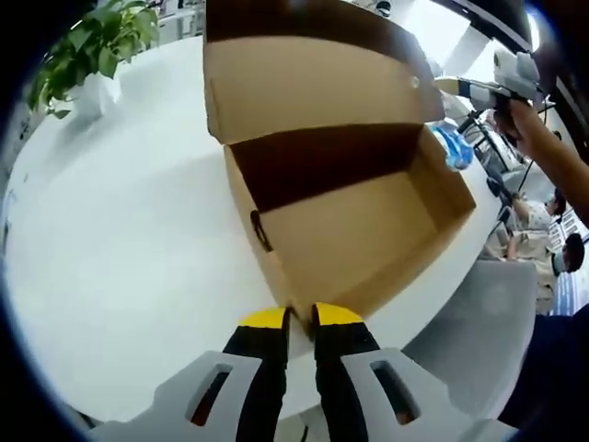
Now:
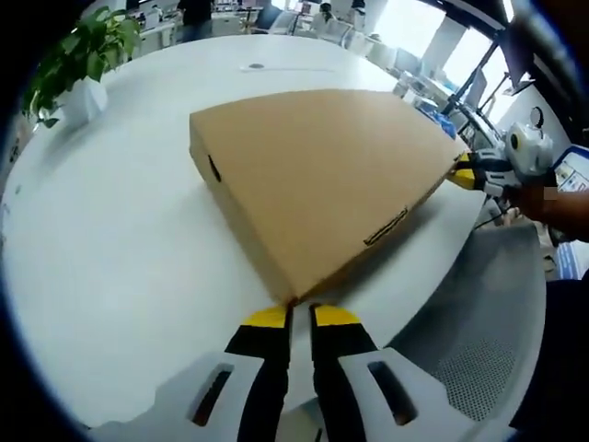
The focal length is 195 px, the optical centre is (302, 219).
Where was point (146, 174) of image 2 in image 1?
[165, 189]
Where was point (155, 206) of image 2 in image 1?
[176, 226]
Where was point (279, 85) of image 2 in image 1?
hidden
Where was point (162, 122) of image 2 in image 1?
[180, 129]
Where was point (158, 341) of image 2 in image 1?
[180, 354]
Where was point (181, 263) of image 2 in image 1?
[204, 287]
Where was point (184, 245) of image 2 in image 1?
[206, 270]
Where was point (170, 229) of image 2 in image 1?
[192, 253]
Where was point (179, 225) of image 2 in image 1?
[201, 249]
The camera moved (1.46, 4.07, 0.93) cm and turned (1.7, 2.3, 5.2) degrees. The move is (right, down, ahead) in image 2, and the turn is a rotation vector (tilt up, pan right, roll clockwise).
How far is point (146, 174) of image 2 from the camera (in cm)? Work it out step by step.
Same point in image 1: (165, 189)
Lens distortion: too large to triangulate
Depth: about 18.3 cm
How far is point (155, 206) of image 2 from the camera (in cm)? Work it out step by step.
Same point in image 1: (176, 226)
Lens distortion: too large to triangulate
Depth: about 17.0 cm
